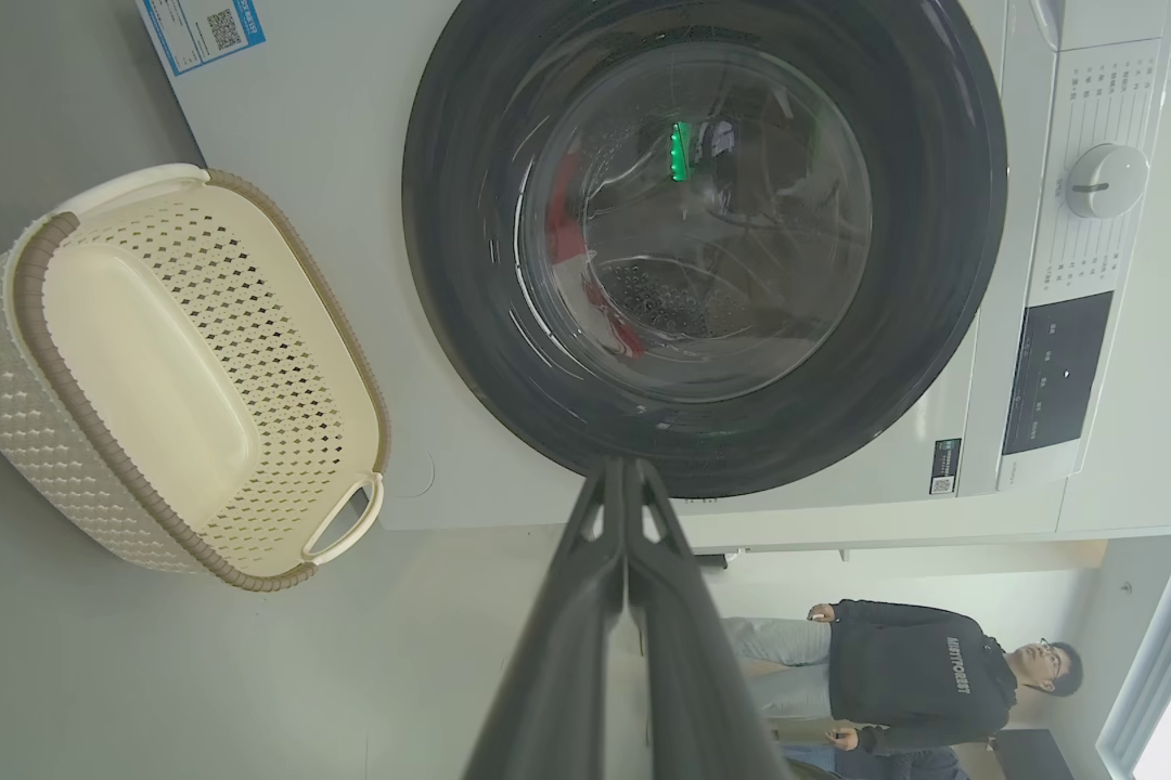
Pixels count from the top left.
Is the cream basket at (149, 359) wider than a width of 60 cm? Return a boolean.
=> False
Tell me whether the cream basket at (149, 359) needs to go down or up in the image to reach the white washing machine at (717, 234).
=> up
In the wrist camera image, does the cream basket at (149, 359) need to be moved right or left to be at the white washing machine at (717, 234)?
=> right
